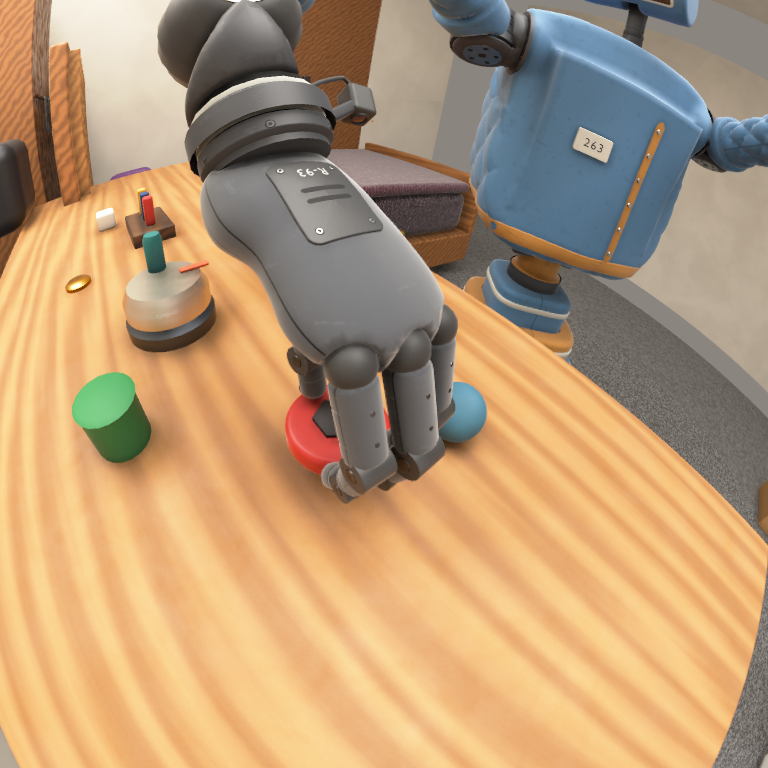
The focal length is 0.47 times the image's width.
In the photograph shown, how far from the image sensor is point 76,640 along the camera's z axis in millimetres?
116

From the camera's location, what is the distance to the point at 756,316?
6.523ft

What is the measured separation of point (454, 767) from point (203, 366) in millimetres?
337

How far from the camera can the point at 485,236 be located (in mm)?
2812

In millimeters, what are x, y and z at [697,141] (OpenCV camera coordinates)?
(569, -440, 372)

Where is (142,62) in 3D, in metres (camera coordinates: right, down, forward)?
(-1.226, -1.633, 1.015)

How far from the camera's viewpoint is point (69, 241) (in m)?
0.443

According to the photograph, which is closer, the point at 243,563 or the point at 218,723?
the point at 218,723

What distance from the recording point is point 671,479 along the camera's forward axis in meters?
0.268

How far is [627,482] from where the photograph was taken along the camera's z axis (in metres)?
0.261

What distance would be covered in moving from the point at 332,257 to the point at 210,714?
0.726ft

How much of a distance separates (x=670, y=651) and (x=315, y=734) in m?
0.245

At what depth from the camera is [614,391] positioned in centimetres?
157.6

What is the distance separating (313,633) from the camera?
160 mm

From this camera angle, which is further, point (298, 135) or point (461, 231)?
point (461, 231)

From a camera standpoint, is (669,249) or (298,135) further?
(669,249)

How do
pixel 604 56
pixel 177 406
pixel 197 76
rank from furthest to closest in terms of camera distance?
pixel 604 56
pixel 177 406
pixel 197 76

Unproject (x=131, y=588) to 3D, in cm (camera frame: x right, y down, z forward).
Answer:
(-14.7, 11.9, 15.1)

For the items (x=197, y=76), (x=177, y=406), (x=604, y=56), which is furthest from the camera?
(x=604, y=56)

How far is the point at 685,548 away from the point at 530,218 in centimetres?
53.6

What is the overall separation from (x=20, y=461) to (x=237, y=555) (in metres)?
0.207

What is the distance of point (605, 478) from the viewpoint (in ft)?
0.859

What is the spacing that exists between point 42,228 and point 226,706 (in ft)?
3.018
